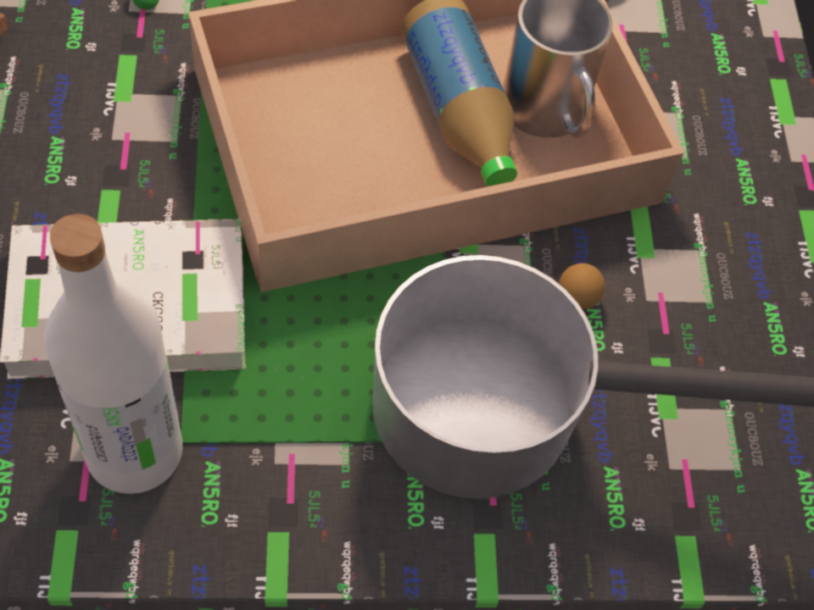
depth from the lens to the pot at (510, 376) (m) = 1.04
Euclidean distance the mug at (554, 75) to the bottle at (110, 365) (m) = 0.50
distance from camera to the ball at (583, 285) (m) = 1.05
